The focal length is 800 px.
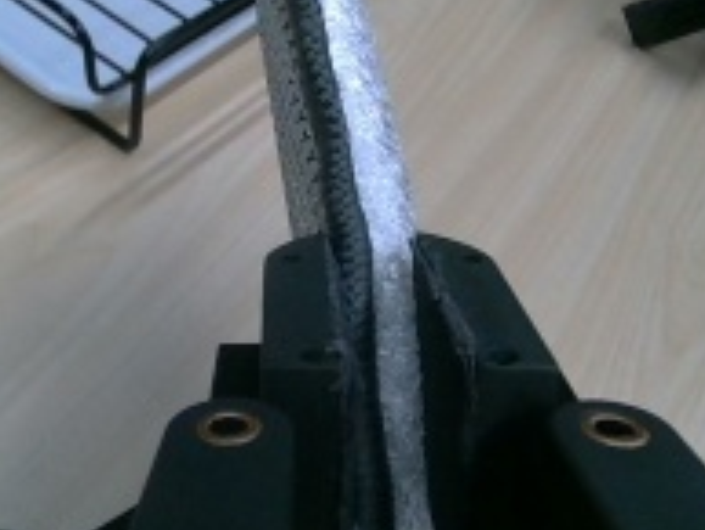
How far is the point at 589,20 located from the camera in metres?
0.41

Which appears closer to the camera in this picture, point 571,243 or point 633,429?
point 633,429

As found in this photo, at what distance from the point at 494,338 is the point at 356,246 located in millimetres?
27

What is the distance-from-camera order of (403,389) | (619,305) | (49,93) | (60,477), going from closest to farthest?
(403,389)
(60,477)
(49,93)
(619,305)

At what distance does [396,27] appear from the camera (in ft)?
1.19

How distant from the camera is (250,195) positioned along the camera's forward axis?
0.889 feet

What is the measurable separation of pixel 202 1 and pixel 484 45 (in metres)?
0.13

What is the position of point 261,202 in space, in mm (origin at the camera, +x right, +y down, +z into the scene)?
(-32, -21, 270)

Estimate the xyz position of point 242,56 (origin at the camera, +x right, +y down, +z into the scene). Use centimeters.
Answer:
(-4.5, -8.4, 31.7)

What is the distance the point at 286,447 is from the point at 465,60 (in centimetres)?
31.8

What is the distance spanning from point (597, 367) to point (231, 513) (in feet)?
0.74

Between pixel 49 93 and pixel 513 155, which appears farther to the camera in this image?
pixel 513 155

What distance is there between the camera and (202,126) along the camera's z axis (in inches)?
11.24

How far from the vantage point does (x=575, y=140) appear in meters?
0.34

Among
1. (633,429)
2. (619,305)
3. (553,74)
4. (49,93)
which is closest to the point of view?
(633,429)

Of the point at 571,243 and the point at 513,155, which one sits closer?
the point at 571,243

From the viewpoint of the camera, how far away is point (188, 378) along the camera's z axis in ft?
0.73

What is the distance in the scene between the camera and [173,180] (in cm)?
26.5

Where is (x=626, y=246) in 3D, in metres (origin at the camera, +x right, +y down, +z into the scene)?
(0.104, -0.007, 0.309)

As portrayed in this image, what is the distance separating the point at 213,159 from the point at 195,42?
0.04 meters

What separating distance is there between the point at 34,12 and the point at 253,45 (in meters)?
0.09

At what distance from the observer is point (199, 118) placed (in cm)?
28.7

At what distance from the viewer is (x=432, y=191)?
29.8 cm
